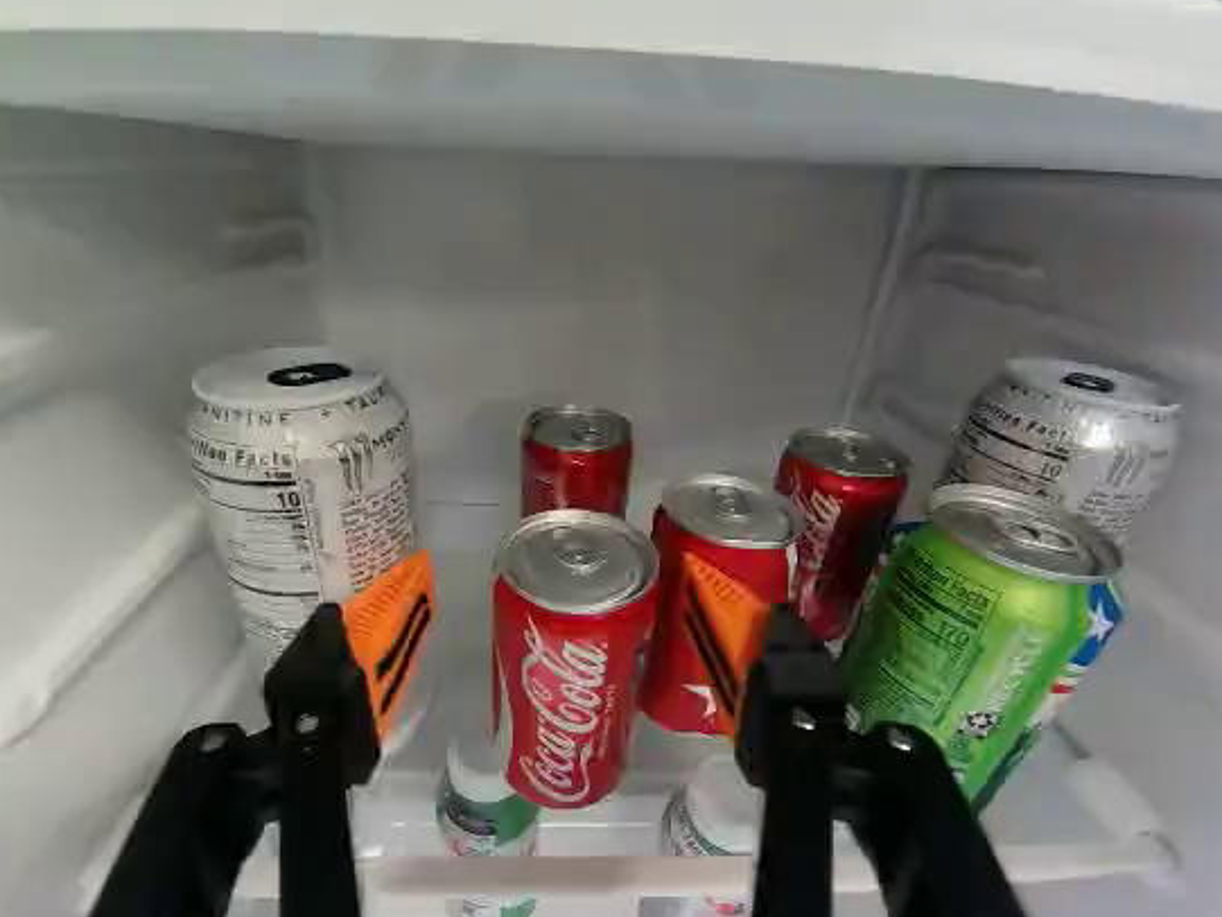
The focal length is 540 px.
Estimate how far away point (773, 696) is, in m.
0.120
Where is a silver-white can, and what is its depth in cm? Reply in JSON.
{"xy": [1060, 441], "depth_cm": 18.7}
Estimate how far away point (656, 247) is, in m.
0.355
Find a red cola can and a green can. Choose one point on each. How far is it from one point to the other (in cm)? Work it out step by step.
Red cola can: pixel (572, 685), depth ≈ 17.1 cm
Green can: pixel (974, 629), depth ≈ 16.3 cm
Gap in the image plane ≈ 12.3 cm
Depth gap = 17.1 - 16.3 = 0.8 cm
Distance = √(gap in the image plane² + depth gap²) = √(12.3² + 0.8²) = 12.3 cm
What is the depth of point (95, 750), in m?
0.180
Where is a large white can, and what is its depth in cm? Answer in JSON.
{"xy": [301, 493], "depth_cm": 15.3}
